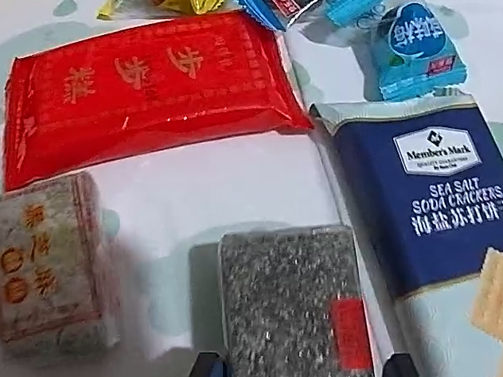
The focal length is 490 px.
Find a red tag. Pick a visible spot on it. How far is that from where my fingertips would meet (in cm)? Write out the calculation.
Where the fingertips would meet: pixel (307, 370), depth ≈ 13.1 cm
Red tag: pixel (344, 310), depth ≈ 11.6 cm
Forward = object depth - fingertip depth = 11.6 - 13.1 = -1.5 cm
Right of the fingertips ≈ 0.9 cm
Down from the fingertips ≈ -1.9 cm
Total distance = √(forward² + right² + down²) = √((-1.5)² + 0.9² + (-1.9)²) = 2.6 cm
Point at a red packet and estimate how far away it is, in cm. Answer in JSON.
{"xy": [185, 80], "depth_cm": 15.8}
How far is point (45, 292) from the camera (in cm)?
11.4
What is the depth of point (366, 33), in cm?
19.2
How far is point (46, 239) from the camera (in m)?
0.119
